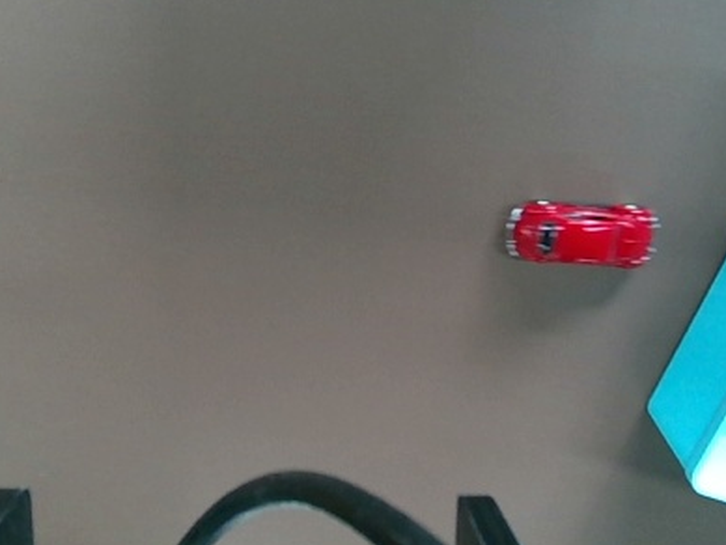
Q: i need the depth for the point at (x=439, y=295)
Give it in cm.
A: 59 centimetres
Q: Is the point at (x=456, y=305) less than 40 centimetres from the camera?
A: No
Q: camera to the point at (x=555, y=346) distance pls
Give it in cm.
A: 61 centimetres
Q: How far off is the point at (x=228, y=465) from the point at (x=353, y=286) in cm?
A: 20 centimetres
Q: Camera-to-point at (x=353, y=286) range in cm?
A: 58 centimetres
